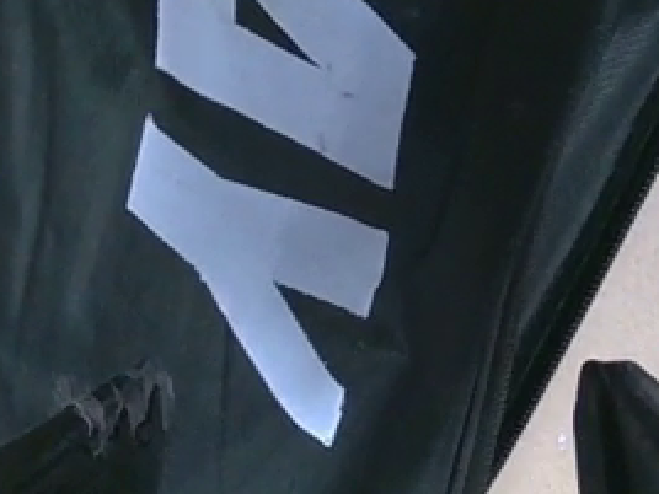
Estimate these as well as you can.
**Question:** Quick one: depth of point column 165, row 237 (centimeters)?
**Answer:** That's 21.0 centimeters.

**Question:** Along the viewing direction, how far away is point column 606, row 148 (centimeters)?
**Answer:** It's 20.6 centimeters away.

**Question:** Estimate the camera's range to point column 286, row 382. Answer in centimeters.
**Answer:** Point column 286, row 382 sits about 22.1 centimeters away.

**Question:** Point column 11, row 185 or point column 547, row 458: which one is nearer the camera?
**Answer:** Going with point column 11, row 185.

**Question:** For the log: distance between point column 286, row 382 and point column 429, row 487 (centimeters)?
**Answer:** approx 3.9 centimeters

